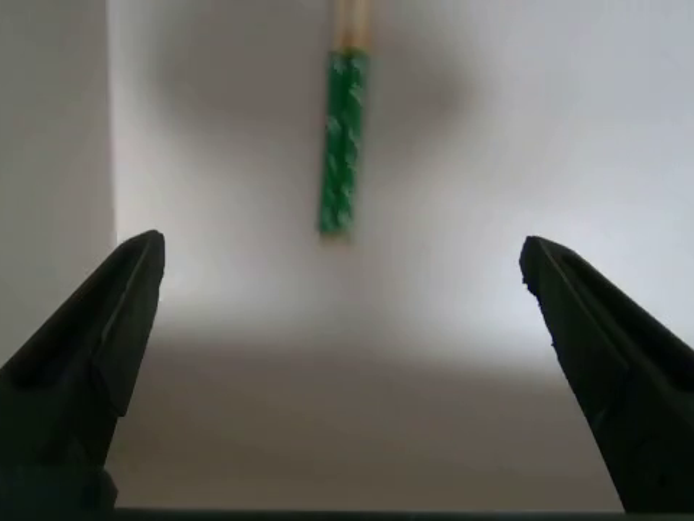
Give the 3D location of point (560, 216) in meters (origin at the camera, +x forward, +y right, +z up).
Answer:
(0.213, 0.092, 0.019)

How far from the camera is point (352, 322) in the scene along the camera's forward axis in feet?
0.765

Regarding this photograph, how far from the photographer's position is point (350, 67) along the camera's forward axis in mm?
195

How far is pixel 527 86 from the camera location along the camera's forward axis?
0.647 feet

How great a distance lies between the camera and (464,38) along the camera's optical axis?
0.192 meters

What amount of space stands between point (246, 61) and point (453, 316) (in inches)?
5.84

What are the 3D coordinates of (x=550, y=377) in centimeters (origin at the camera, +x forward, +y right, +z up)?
(23.6, 9.7, -5.6)

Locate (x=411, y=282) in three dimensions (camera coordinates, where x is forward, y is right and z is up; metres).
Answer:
(0.226, 0.030, -0.010)

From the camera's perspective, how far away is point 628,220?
21.2 centimetres

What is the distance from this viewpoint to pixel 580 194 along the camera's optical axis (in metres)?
0.210

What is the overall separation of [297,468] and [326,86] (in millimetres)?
186

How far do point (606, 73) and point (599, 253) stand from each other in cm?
7.6

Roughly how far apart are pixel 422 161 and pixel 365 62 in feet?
0.156

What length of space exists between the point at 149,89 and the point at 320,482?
0.206 m

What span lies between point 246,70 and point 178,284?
10.5 centimetres

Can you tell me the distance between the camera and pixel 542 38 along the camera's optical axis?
192 millimetres

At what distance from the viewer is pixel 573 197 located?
21.0 cm

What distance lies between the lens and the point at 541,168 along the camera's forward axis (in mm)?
207
